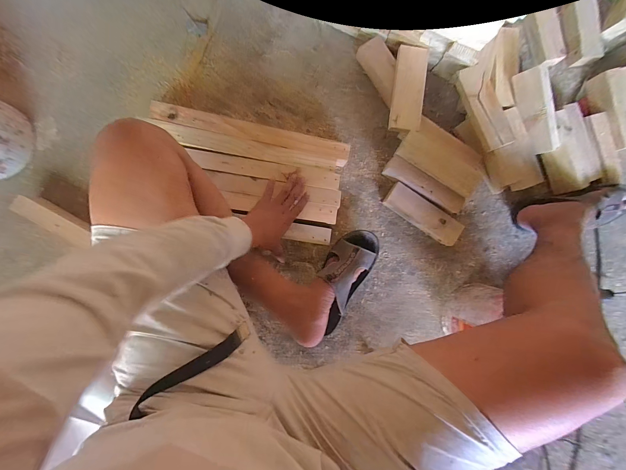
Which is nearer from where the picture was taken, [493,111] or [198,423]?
[198,423]

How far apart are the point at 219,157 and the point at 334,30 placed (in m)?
0.446

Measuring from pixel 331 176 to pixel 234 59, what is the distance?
380 mm

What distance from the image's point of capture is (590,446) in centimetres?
71.5

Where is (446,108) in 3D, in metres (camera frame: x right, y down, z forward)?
(0.335, -0.318, 0.716)

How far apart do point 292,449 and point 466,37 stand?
2.630 ft

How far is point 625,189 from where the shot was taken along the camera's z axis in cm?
67.8

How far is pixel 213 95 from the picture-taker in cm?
68.2

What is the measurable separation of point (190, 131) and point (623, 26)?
3.603 feet

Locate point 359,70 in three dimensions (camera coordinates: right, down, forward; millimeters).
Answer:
(117, -413, 714)

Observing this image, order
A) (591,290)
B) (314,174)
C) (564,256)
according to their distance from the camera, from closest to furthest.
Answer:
(591,290) < (564,256) < (314,174)

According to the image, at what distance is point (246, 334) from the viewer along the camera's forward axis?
0.436 metres

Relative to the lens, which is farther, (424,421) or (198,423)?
(424,421)

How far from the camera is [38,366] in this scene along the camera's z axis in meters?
0.156

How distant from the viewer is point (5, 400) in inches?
5.56

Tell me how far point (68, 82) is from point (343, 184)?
26.64 inches

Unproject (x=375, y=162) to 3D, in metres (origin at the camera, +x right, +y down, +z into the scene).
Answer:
(0.154, -0.179, 0.701)

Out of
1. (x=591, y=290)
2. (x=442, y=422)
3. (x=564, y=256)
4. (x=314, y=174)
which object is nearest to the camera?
(x=442, y=422)

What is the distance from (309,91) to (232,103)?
191mm

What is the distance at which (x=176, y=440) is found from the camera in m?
0.263

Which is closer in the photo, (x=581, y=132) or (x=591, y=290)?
(x=591, y=290)

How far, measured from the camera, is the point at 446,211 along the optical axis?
2.194 ft

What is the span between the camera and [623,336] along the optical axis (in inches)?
29.38
